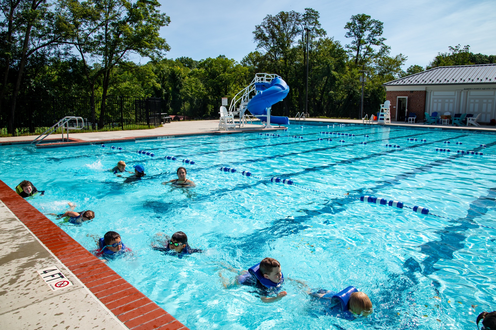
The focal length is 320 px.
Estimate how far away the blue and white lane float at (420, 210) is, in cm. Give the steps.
Edge pixels: (413, 207), (429, 212)
Actual size: about 29.7 cm
Apparent size = sqrt((429 - 413)^2 + (212 - 207)^2) = 17 px
Distance = focal length * actual size / apparent size = 320 * 29.7 / 17 = 559.1 cm
